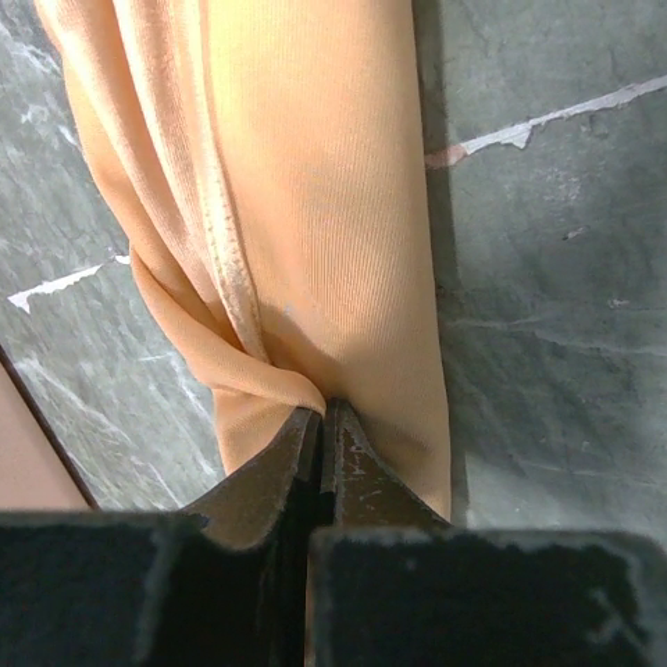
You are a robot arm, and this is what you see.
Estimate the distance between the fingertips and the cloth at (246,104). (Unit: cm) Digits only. 7.3
